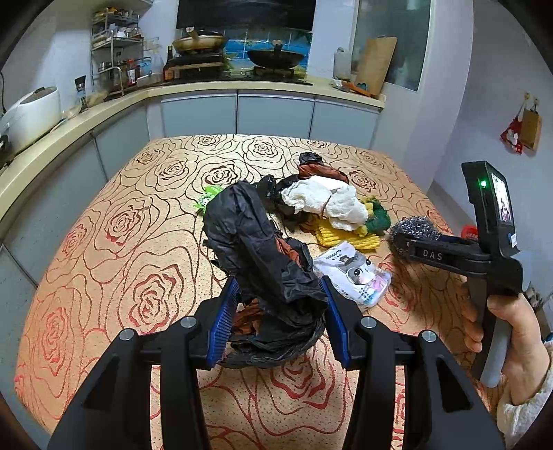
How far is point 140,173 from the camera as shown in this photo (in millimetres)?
338

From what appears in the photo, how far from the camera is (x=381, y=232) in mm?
276

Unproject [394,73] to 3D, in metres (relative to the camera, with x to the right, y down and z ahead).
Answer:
(0.607, -0.800, 0.738)

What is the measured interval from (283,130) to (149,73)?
843mm

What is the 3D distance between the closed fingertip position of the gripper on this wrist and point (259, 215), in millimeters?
56

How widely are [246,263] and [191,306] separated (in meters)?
0.118

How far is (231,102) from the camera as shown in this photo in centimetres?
82.5

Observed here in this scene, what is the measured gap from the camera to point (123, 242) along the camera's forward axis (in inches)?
8.60

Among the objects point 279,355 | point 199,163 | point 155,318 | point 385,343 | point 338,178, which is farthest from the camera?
point 199,163

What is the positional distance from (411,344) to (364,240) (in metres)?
0.184

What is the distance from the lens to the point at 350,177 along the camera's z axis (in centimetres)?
37.9

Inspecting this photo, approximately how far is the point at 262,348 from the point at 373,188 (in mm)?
355

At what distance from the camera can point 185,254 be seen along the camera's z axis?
0.219 meters

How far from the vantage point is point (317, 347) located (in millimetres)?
159

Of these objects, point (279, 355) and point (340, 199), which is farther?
point (340, 199)

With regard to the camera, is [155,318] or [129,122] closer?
[155,318]

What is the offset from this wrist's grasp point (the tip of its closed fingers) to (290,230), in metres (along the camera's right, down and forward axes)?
(0.018, -0.035, 0.131)

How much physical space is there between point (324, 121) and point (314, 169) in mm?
813

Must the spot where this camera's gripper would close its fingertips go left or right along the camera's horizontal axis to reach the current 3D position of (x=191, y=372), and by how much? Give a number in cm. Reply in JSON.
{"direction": "left", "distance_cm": 2.6}

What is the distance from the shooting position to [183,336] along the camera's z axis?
6.5cm

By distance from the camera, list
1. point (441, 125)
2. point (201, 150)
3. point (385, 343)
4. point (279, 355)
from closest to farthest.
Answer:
1. point (385, 343)
2. point (279, 355)
3. point (201, 150)
4. point (441, 125)

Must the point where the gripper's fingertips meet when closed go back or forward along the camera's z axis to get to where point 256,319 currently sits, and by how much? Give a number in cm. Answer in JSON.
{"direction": "back", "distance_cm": 3.0}

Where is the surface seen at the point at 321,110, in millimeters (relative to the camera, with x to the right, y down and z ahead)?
(220, -582, 908)

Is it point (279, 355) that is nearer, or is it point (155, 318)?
point (279, 355)

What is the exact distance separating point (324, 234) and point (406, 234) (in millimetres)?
105

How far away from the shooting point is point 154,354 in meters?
0.059

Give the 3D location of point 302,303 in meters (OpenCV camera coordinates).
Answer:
(0.012, 0.033, 0.093)
